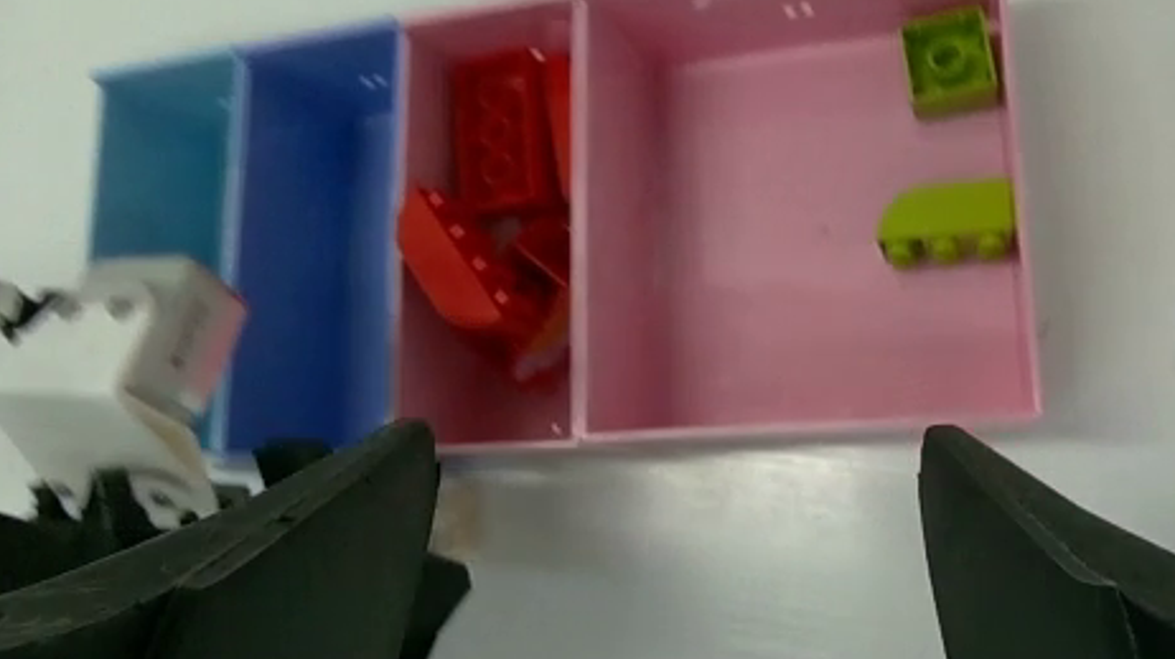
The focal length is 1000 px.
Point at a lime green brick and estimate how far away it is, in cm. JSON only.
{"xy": [947, 47], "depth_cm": 37.0}
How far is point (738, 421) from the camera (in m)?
0.39
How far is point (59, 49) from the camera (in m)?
0.53
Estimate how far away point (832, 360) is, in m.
0.38
